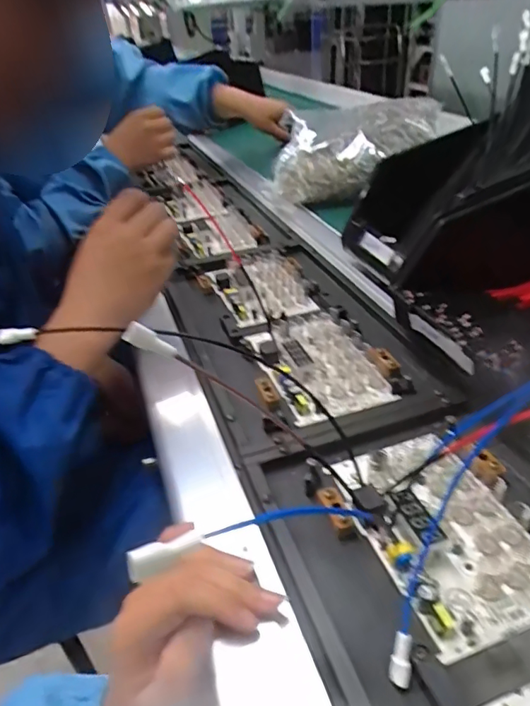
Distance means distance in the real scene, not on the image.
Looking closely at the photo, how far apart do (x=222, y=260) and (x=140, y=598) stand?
44.7 cm

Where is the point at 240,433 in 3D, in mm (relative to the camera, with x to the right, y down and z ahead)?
(-19, 64, 393)

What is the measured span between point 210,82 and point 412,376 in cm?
88.5

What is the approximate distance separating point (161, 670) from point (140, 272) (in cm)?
31.3

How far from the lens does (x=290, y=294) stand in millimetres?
565

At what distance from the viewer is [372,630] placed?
26.1 cm

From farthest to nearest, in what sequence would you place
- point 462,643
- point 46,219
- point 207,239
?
point 46,219
point 207,239
point 462,643

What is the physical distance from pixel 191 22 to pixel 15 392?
2670mm

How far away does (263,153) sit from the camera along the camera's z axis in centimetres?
117.2

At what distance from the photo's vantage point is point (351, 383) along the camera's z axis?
1.409 feet

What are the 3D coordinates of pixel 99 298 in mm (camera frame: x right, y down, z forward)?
(-148, -48, 448)

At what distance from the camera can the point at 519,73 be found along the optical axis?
0.548 meters

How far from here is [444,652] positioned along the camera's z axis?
0.820ft

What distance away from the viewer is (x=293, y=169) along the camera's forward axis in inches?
31.68

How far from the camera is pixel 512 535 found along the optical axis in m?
0.298

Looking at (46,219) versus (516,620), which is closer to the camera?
(516,620)

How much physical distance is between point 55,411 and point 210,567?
0.675 feet

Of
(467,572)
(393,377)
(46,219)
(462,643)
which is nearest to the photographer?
(462,643)

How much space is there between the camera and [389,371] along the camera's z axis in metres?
0.427

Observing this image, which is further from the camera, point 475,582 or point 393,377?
point 393,377

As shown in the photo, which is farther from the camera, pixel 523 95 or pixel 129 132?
pixel 129 132

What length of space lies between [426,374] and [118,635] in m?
0.299

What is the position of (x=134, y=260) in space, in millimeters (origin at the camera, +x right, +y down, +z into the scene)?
(-115, -81, 442)
